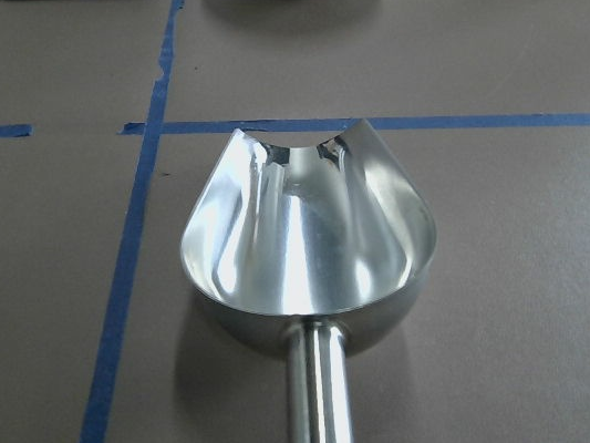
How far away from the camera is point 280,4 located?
38.7cm

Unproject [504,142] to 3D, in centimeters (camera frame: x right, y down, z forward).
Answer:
(12.0, -4.6, 30.0)

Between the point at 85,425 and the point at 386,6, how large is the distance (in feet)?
1.124

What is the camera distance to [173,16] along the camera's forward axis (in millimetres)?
376

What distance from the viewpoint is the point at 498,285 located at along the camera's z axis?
0.792 ft

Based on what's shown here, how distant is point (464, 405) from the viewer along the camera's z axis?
0.677ft

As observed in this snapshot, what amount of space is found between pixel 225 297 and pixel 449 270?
11.0 centimetres

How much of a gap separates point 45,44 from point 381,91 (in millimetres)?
234

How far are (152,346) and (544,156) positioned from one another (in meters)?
0.233

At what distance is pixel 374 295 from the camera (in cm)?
21.0

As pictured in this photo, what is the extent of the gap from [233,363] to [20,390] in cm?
8.7

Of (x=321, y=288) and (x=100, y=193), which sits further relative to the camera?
(x=100, y=193)

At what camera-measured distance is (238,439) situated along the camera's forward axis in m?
0.196

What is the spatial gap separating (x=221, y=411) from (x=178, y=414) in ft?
0.056

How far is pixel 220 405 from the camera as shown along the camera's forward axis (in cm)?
20.3

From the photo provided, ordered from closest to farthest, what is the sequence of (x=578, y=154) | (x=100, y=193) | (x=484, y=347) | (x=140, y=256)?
(x=484, y=347), (x=140, y=256), (x=100, y=193), (x=578, y=154)

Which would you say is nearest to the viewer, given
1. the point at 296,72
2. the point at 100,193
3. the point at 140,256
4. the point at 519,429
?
the point at 519,429

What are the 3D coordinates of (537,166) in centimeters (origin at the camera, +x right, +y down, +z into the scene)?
(13.4, -3.0, 28.9)

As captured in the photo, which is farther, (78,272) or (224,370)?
(78,272)

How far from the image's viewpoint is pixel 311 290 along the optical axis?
210mm

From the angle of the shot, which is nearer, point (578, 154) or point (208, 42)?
point (578, 154)

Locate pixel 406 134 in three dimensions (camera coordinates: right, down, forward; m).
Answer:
(0.065, -0.051, 0.302)

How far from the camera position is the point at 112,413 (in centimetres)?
20.1
